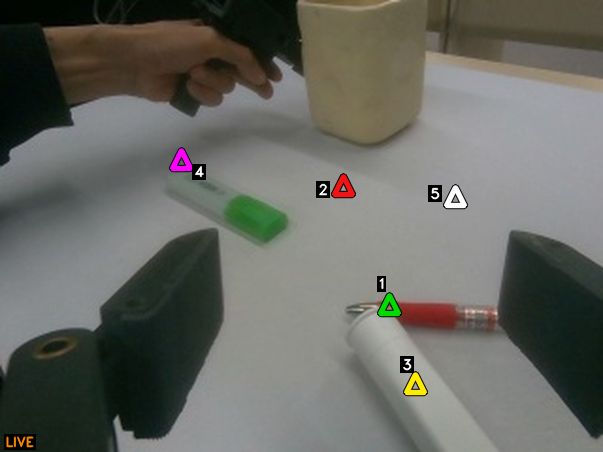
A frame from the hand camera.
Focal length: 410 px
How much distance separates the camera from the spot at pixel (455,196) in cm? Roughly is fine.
approx. 28 centimetres
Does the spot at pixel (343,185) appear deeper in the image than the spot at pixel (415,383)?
yes
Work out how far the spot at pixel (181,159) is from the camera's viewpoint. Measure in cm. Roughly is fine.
approx. 38 centimetres
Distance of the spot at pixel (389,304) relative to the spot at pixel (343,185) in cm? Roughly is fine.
approx. 13 centimetres
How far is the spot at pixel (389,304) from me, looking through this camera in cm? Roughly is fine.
approx. 21 centimetres
